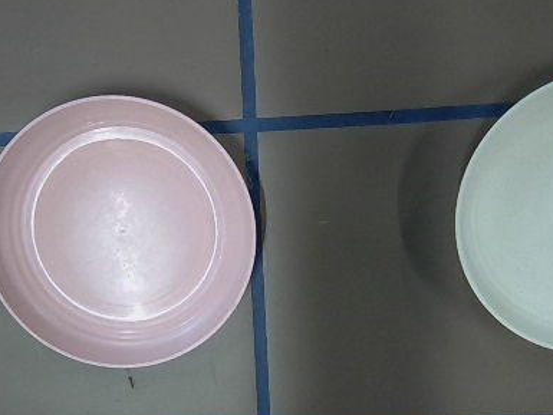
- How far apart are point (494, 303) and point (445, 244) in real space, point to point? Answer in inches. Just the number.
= 2.1
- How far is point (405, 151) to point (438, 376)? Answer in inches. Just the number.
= 7.0
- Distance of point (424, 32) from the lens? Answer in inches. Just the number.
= 19.0
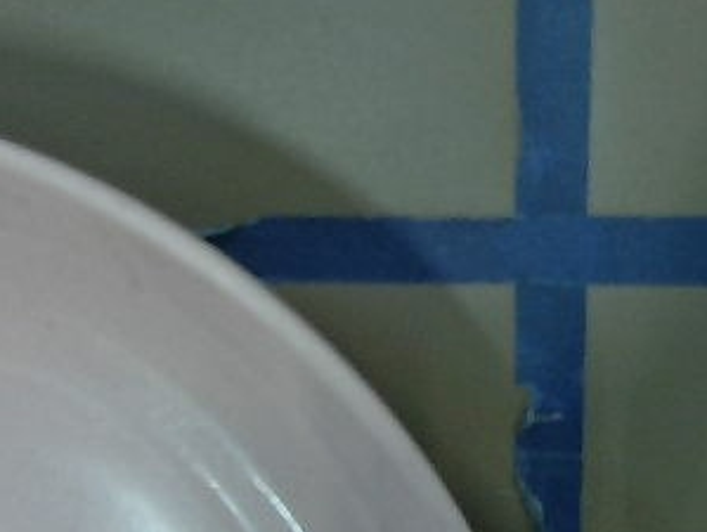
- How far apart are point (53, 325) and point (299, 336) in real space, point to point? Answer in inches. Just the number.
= 1.5
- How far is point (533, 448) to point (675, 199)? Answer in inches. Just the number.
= 1.6
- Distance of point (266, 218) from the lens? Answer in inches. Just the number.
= 6.2
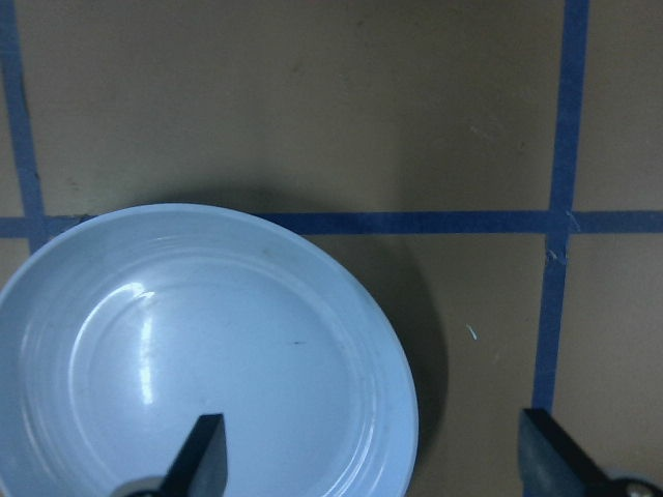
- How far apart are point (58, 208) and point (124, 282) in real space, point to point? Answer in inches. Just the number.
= 1.8
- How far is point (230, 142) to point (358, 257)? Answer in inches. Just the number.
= 3.0
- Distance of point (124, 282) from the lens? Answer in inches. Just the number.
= 8.6
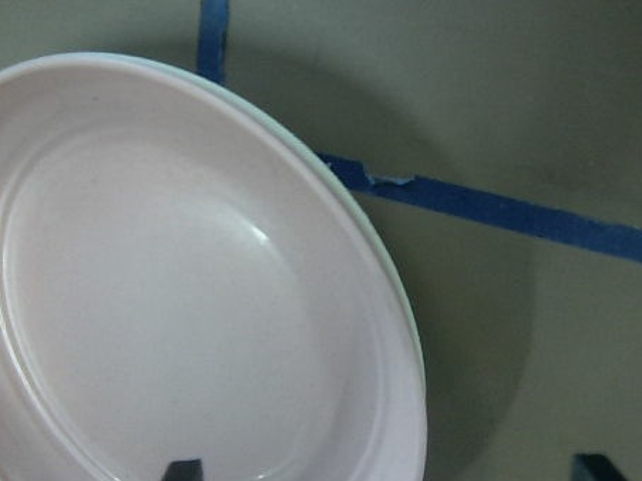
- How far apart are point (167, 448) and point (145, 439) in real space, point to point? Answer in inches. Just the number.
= 0.4
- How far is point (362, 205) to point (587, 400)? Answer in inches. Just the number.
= 3.7
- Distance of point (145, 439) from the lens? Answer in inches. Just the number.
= 10.4
